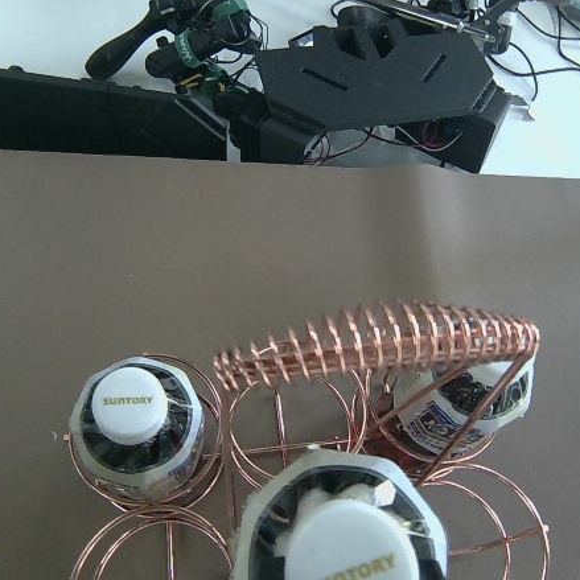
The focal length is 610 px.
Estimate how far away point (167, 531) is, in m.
0.43
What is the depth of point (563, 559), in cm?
44.7
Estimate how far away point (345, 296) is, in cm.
53.2
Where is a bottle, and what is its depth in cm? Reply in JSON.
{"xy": [138, 415], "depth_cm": 25.4}
